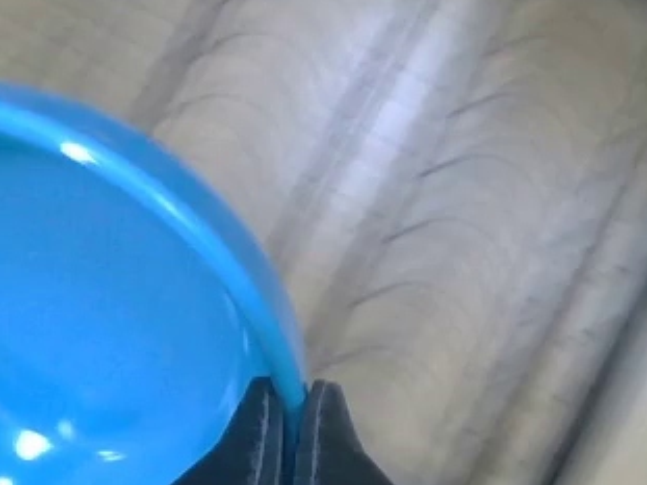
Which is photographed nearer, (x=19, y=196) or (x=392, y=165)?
(x=19, y=196)

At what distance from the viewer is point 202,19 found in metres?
0.44

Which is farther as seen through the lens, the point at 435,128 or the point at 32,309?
the point at 435,128

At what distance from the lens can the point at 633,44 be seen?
0.46 m

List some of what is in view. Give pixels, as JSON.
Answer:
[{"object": "black wire dish rack", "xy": [496, 202]}]

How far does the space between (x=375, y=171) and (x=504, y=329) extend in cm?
10.8

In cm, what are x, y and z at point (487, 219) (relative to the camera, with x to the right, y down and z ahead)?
(8.7, -1.2, 43.5)

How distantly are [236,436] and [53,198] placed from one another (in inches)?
2.64

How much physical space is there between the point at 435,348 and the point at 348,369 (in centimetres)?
4.7

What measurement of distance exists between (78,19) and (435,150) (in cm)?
20.1

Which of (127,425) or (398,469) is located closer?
(127,425)

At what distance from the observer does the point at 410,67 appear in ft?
1.46

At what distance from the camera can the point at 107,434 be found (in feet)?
0.58

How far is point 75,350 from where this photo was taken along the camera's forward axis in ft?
0.56

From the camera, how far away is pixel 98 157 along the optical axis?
0.12 m

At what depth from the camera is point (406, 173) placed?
17.15 inches

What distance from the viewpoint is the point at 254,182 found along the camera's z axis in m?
0.43

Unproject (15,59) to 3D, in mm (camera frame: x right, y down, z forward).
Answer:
(-160, -94, 430)
